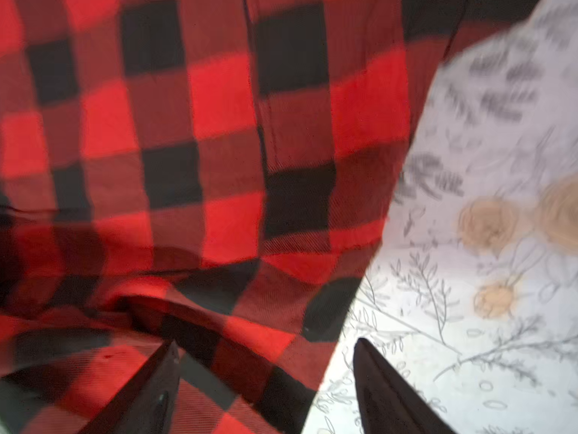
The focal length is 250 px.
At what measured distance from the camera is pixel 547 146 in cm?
13.6

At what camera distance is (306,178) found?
5.76 inches

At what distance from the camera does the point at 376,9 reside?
132 millimetres

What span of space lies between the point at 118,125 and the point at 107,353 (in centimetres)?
12.9

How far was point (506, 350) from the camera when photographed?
0.498 feet

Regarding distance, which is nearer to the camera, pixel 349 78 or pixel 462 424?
pixel 349 78

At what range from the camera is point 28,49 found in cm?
15.0

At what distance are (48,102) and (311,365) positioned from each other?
0.24 metres

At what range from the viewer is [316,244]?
0.449ft

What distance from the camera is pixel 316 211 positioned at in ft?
0.46

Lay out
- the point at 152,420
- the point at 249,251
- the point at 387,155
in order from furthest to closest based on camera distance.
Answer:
the point at 249,251 > the point at 387,155 > the point at 152,420

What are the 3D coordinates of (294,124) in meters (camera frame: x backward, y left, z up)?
(-0.144, -0.003, 0.050)

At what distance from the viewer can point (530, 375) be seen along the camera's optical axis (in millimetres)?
152

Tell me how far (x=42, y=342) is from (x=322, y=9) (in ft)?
0.74

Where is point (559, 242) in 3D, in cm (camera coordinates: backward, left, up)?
(-14.2, -13.6, -1.2)

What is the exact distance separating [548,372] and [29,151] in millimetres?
342

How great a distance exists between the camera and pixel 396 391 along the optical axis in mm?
71

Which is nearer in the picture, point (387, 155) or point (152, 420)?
point (152, 420)

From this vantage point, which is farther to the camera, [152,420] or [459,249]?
[459,249]

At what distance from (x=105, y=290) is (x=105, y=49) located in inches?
5.65

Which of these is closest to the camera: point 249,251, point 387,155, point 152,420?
point 152,420

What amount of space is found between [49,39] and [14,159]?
3.23 inches

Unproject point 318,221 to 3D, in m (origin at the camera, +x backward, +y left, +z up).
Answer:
(-0.138, -0.015, -0.002)
